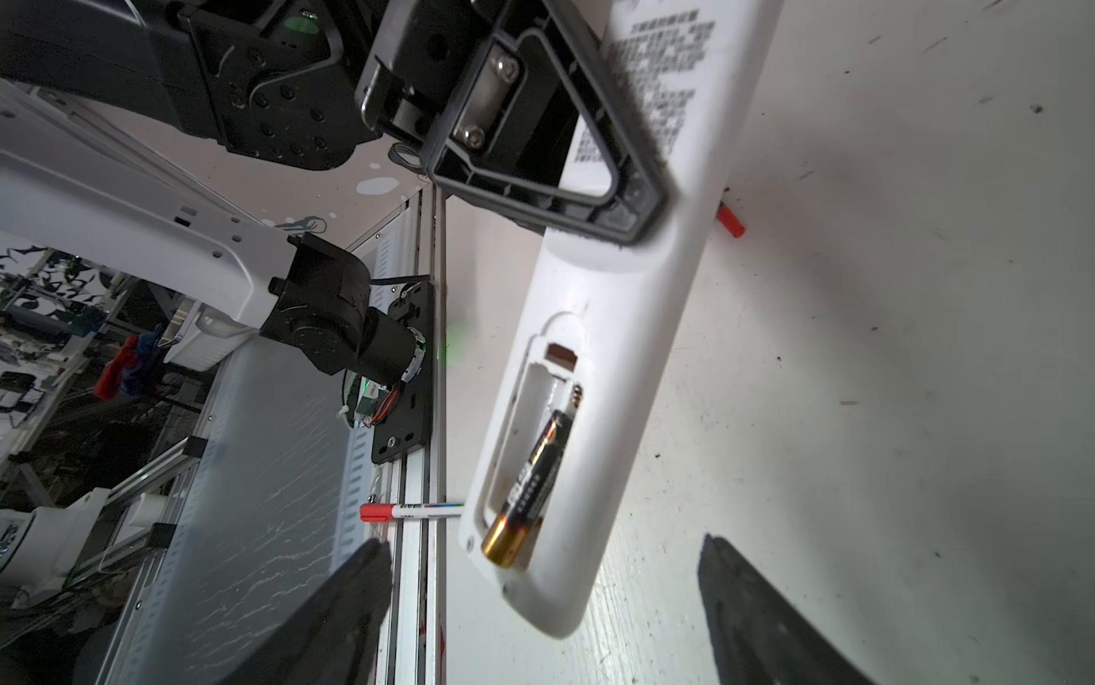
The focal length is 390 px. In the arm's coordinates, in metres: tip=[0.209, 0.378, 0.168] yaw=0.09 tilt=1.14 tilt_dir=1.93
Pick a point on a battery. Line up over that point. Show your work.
Battery: at (531, 480)
Going straight down, the gripper lands at: (564, 561)
Error right in the picture ~ -0.005 m
Error up in the picture ~ 0.019 m
Picture right, in the arm's axes = (cos(yaw), sin(yaw)) = (cos(0.09), sin(0.09)) = (0.996, 0.090)
Picture up, in the arm's axes = (-sin(yaw), cos(yaw)) = (-0.090, 0.996)
Move = error right * picture right + error up * picture up = -0.005 * (0.996, 0.090) + 0.019 * (-0.090, 0.996) = (-0.007, 0.018) m
Target = tip + move = (0.209, 0.378) + (-0.007, 0.018) = (0.202, 0.396) m
Length of the move = sqrt((-0.007)**2 + 0.018**2) = 0.019 m
Already lined up (within 0.02 m)? 0.019 < 0.02, so yes
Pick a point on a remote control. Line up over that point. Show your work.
Remote control: at (628, 320)
Going straight down, the gripper lands at: (564, 561)
Error right in the picture ~ 0.033 m
Error up in the picture ~ 0.047 m
Picture right, in the arm's axes = (cos(yaw), sin(yaw)) = (cos(0.09), sin(0.09)) = (0.996, 0.090)
Picture up, in the arm's axes = (-sin(yaw), cos(yaw)) = (-0.090, 0.996)
Move = error right * picture right + error up * picture up = 0.033 * (0.996, 0.090) + 0.047 * (-0.090, 0.996) = (0.029, 0.050) m
Target = tip + move = (0.209, 0.378) + (0.029, 0.050) = (0.238, 0.428) m
Length of the move = sqrt(0.029**2 + 0.050**2) = 0.058 m
Already lined up (within 0.02 m)? 0.058 >= 0.02, so no
